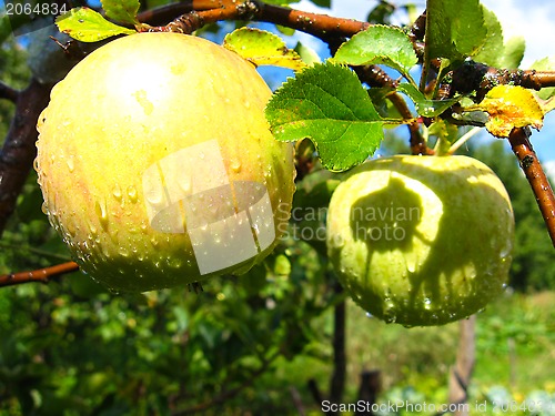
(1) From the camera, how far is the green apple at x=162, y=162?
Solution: Roughly 251 millimetres.
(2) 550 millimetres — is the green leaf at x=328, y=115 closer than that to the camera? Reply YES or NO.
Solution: YES.
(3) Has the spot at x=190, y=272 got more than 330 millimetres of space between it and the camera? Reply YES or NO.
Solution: NO.
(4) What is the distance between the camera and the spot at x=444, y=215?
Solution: Roughly 329 millimetres.
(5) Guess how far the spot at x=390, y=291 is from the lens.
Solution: Roughly 342 millimetres.
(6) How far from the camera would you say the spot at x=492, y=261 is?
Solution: Roughly 337 millimetres.
